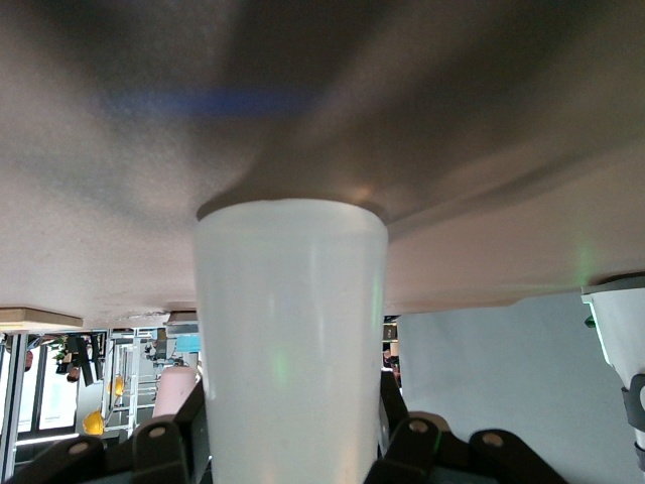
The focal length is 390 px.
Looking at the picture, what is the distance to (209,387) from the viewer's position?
12.6 centimetres

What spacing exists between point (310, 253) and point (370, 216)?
0.027 metres

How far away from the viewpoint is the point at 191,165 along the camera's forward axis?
0.090m

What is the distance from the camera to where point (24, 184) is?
3.77 inches

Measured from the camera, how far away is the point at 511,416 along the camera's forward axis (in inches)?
58.41

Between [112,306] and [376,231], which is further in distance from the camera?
[112,306]

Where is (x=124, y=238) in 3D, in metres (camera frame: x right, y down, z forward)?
(-0.081, -0.002, 0.156)

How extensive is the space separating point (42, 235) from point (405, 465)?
0.482 ft

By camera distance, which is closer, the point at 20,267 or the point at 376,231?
the point at 376,231

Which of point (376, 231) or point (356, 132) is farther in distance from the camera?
point (376, 231)

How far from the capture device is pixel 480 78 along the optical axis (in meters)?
0.062

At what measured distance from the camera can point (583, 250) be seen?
0.233 m

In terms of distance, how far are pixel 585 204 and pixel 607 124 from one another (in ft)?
0.214

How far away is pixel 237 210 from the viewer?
4.58 inches

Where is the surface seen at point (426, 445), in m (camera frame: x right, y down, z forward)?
(0.027, 0.054, 0.104)

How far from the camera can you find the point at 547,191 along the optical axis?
0.118m

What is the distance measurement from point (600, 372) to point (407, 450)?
55.51 inches

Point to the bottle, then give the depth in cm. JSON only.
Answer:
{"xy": [292, 323], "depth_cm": 11.3}
